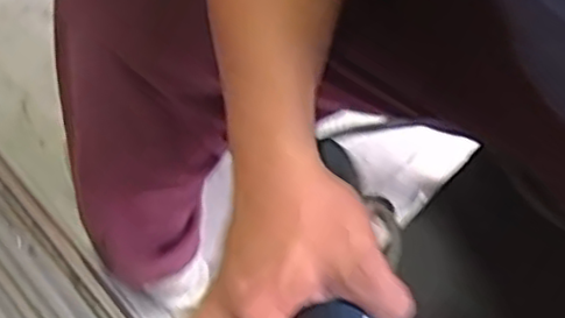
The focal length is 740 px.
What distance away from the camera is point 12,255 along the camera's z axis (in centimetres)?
91.5

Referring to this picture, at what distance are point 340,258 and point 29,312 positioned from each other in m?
0.596

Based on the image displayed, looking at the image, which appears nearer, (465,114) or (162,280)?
(465,114)

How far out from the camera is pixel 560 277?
0.497 meters

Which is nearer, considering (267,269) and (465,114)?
(267,269)

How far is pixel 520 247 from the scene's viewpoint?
20.07 inches

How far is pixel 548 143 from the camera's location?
19.94 inches

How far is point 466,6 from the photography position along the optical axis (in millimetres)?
502

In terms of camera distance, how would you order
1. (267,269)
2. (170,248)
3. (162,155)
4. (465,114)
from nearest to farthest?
(267,269) → (465,114) → (162,155) → (170,248)

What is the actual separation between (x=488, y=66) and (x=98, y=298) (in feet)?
2.019

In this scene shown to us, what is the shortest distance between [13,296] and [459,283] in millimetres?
587

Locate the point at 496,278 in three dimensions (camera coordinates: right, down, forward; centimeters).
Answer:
(13.5, 7.7, 50.9)

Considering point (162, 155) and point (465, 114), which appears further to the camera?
point (162, 155)

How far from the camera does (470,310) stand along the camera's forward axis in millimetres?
506

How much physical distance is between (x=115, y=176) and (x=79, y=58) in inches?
4.66

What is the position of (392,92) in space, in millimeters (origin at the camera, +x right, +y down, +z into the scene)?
(70, -44, 507)

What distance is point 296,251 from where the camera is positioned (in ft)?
1.366

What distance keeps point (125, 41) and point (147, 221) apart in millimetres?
329

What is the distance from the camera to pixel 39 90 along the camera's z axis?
3.586ft

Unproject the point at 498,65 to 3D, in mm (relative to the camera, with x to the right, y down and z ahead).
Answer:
(137, -61, 510)

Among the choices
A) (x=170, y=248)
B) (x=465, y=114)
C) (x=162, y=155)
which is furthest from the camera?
(x=170, y=248)

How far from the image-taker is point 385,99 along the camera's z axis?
509 mm

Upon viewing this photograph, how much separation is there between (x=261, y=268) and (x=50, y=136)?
737mm
